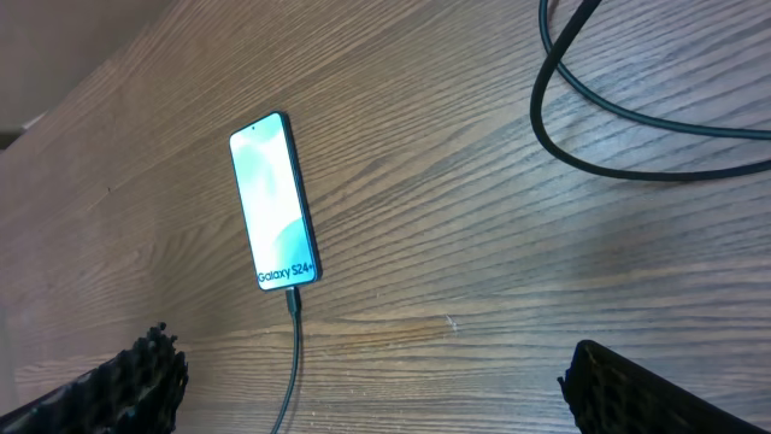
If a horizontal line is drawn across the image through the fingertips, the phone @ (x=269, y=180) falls above it.
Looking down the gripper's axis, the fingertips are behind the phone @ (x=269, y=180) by 27.2 centimetres.
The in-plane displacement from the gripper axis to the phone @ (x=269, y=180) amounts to 10.7 centimetres to the left and 5.0 centimetres down.
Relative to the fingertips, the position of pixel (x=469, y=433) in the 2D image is lower.
